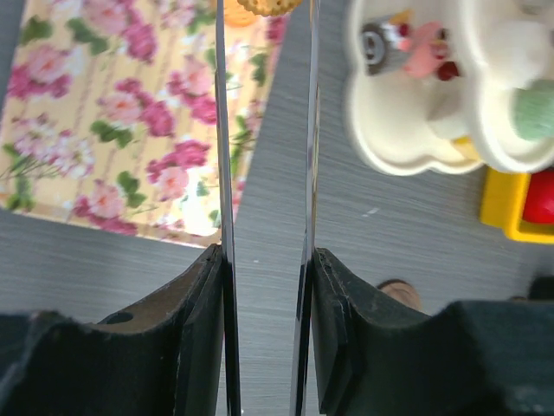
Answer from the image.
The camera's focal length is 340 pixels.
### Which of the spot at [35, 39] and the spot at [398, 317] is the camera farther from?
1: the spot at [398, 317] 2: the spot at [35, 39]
2

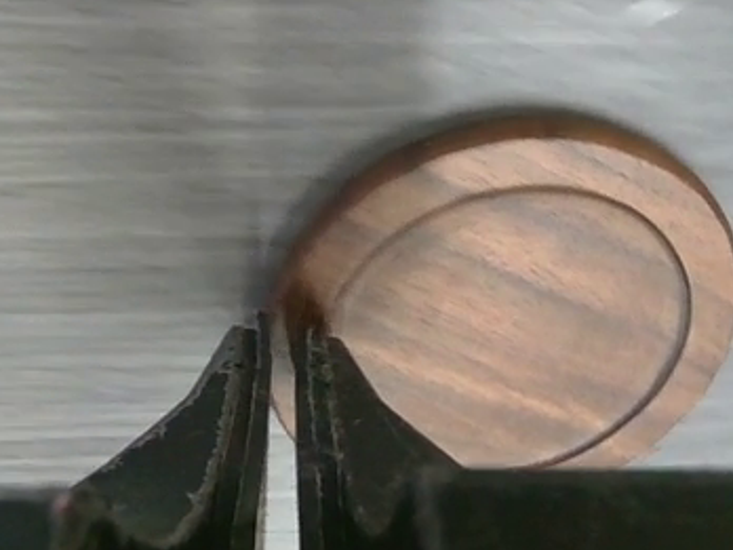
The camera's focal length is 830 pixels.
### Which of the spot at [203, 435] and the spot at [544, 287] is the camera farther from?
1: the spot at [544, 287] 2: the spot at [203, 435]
1

